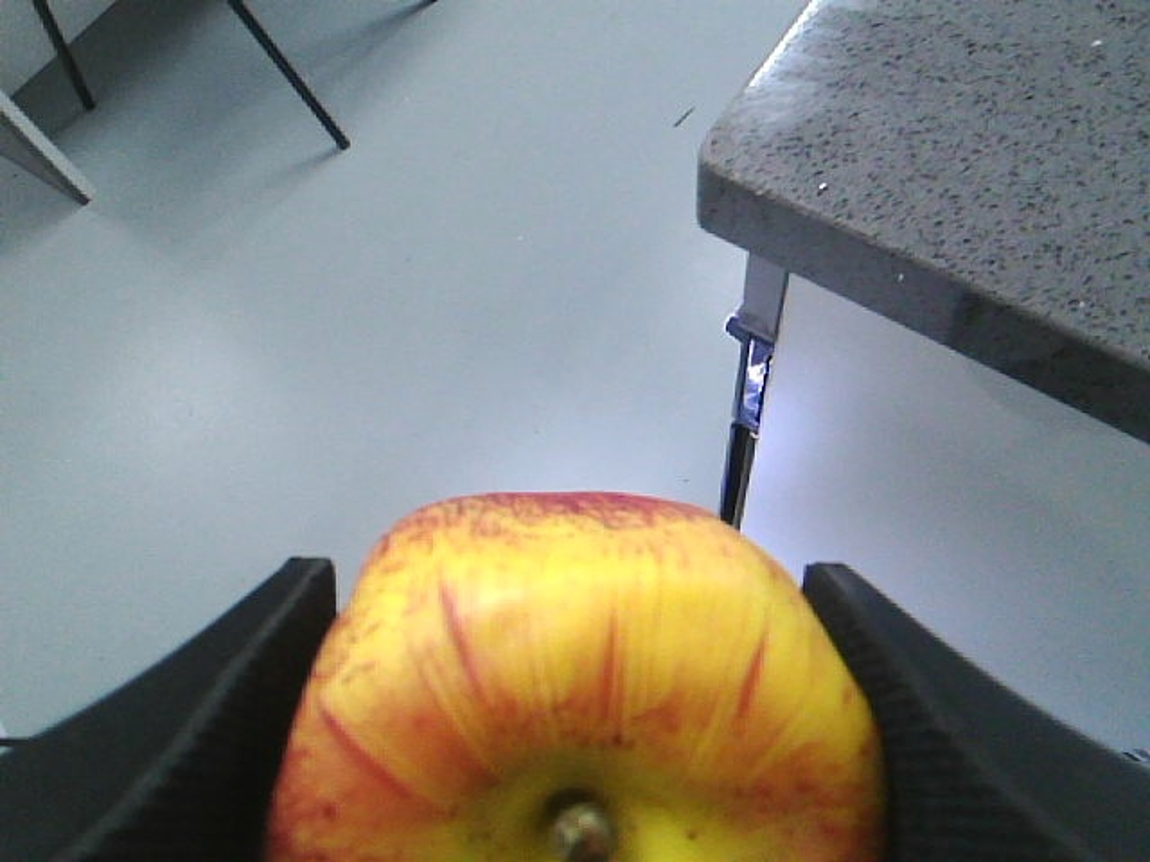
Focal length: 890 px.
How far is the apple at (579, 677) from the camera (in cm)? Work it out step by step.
Real span ≈ 5.1 cm
Opposite edges: (311, 677), (850, 677)
Span in the image = 850 - 311 = 539 px
Depth = focal length × real span / span in the image = 890 × 5.1 / 539 = 8.4 cm
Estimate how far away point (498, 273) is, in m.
1.321
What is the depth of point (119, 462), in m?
1.278
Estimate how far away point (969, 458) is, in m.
0.377
